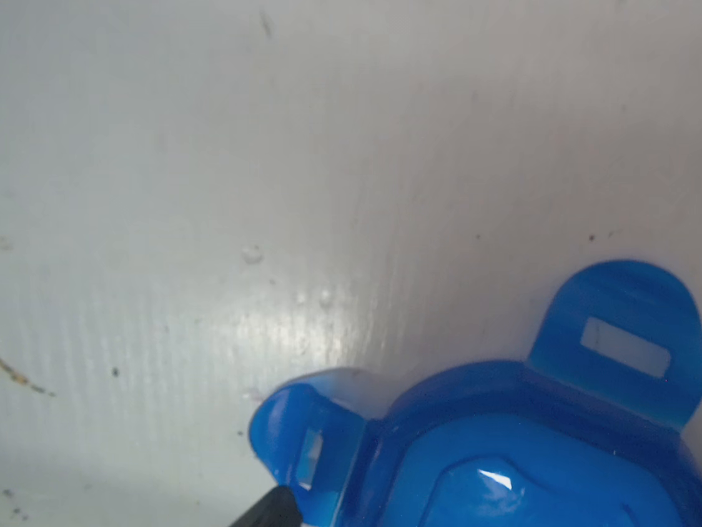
### farther from camera: the spot at (543, 200) or the spot at (15, 239)?
the spot at (15, 239)

### farther from camera: the spot at (293, 499) or the spot at (685, 461)?
the spot at (293, 499)

### Checking: how far is the spot at (477, 335) from my camera right now in centimetres? No need to be exact. Spell it out.
eight centimetres

### Camera distance of the spot at (232, 139) in centimetres? No need to be exact. Spell it out.
nine centimetres

